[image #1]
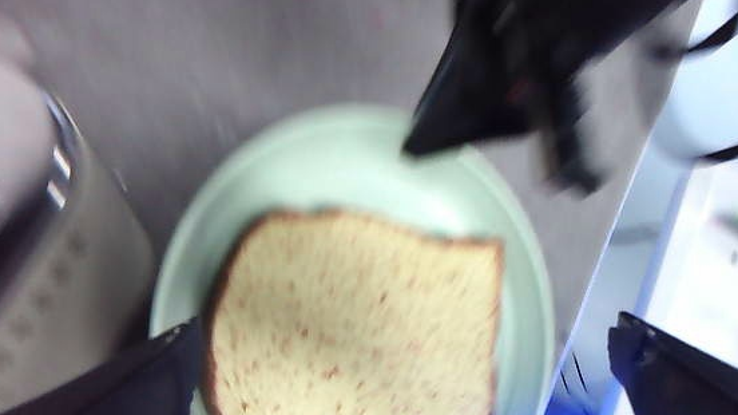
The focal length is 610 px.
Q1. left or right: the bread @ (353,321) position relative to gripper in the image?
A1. Left.

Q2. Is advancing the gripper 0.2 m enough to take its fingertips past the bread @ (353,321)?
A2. Yes.

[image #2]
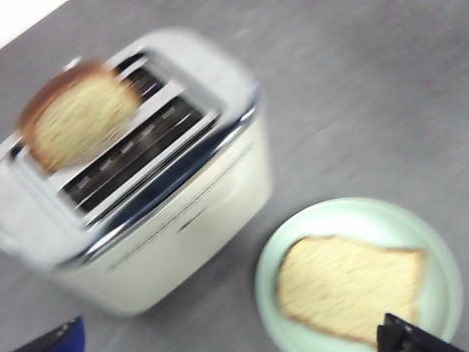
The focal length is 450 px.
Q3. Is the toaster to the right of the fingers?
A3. No.

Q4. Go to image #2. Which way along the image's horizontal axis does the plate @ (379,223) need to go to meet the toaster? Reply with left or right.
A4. Left.

